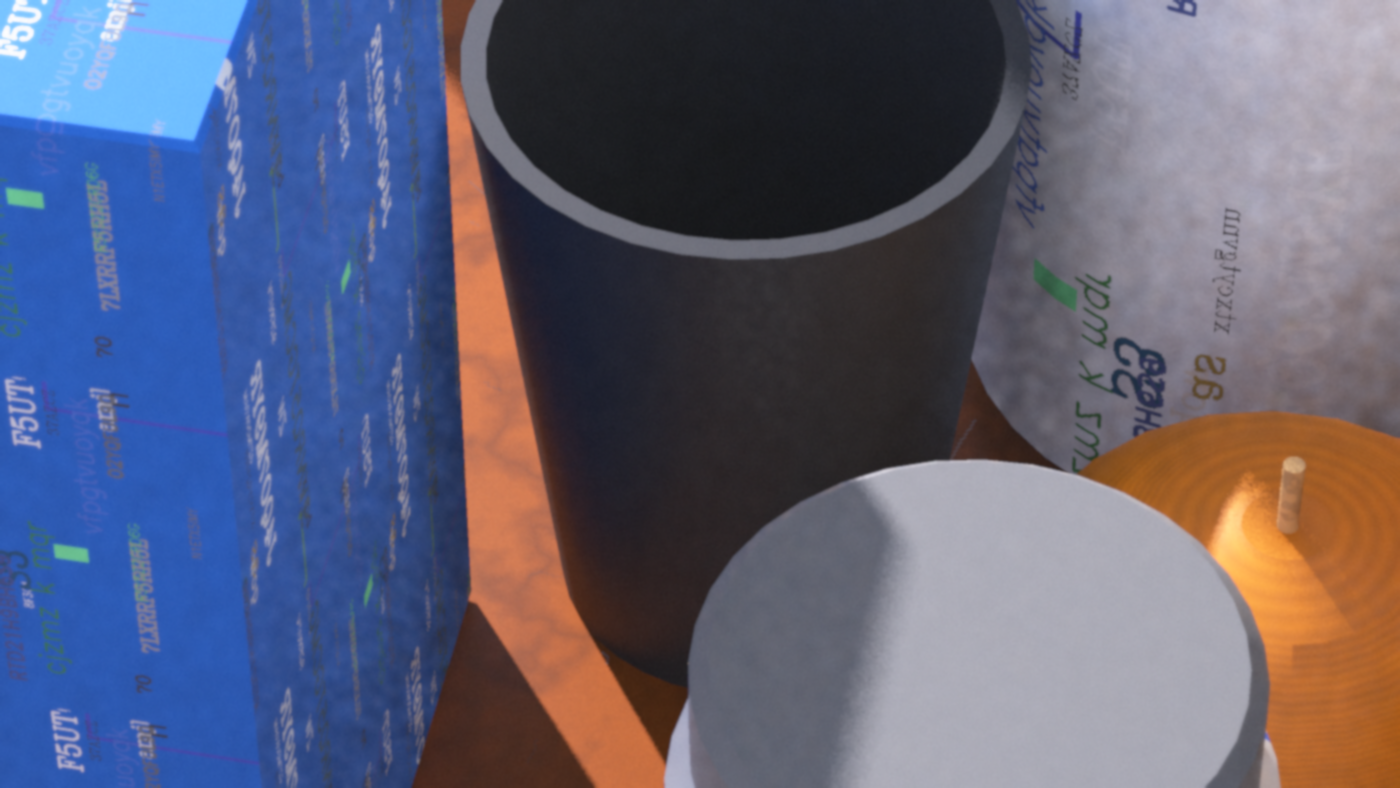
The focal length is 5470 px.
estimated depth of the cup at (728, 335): 25 inches
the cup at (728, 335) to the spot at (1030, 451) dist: 4 inches
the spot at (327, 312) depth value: 23 inches
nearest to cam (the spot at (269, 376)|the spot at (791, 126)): the spot at (269, 376)
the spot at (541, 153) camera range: 27 inches
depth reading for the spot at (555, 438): 27 inches
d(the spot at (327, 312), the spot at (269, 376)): 1 inch
